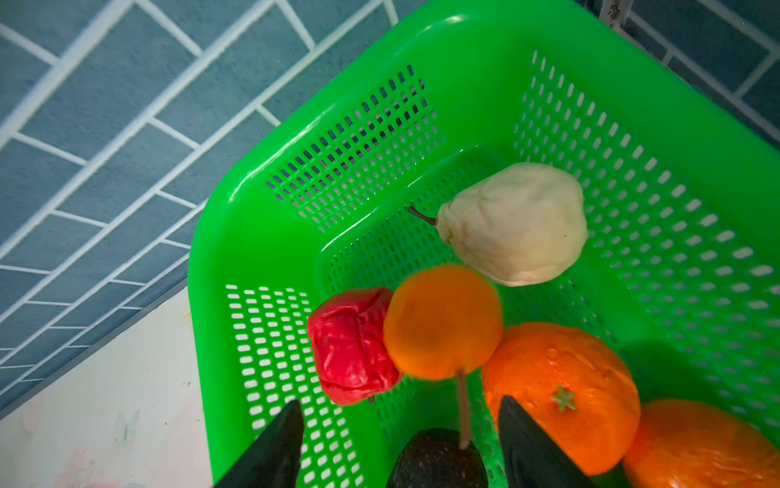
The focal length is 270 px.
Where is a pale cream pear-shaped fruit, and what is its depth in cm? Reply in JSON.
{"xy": [515, 224], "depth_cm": 14.3}
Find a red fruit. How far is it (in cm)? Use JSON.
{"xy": [350, 346], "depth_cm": 16.3}
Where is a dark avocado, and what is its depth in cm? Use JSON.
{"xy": [435, 462], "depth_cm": 14.6}
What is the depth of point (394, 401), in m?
0.209
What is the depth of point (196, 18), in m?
0.169
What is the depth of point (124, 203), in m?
0.249
